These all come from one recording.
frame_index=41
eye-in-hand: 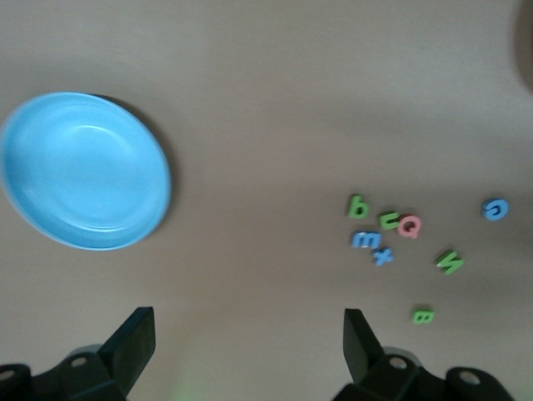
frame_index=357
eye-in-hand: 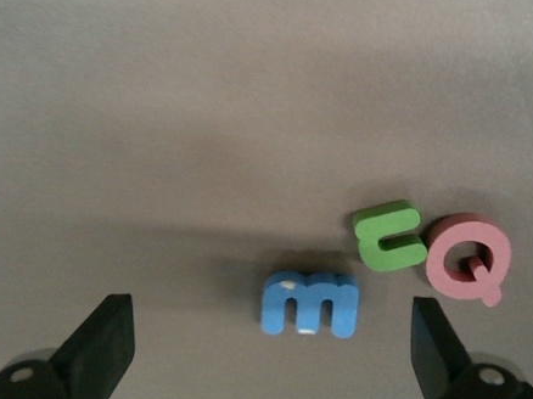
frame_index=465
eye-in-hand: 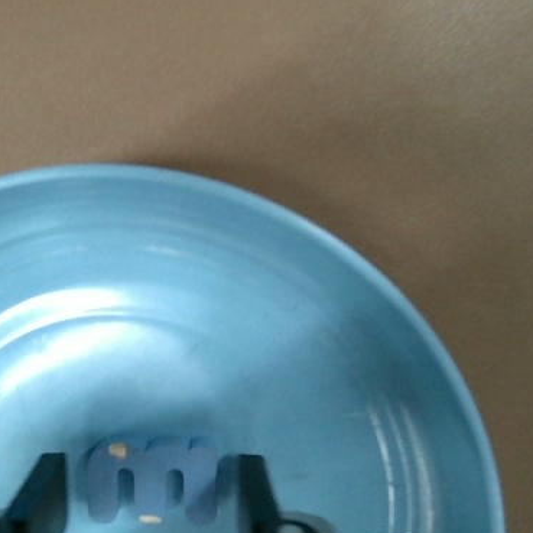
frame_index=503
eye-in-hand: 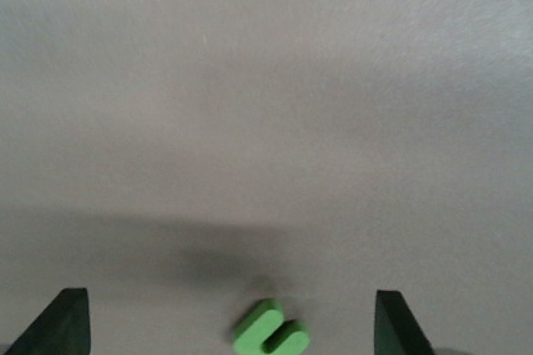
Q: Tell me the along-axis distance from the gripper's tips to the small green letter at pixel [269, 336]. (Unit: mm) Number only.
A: 34
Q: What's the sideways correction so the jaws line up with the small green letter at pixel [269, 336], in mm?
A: 13 to the right
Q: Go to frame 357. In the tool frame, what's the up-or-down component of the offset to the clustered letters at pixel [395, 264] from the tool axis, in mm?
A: 17 up
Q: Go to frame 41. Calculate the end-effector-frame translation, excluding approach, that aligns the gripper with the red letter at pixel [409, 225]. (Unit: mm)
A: 211 to the right, 6 up
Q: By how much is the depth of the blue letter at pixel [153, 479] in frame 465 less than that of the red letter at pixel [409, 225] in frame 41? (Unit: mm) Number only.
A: 304
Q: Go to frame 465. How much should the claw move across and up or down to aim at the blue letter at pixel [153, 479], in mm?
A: 2 to the right, 10 up
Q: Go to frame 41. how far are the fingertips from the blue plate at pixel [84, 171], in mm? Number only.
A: 347
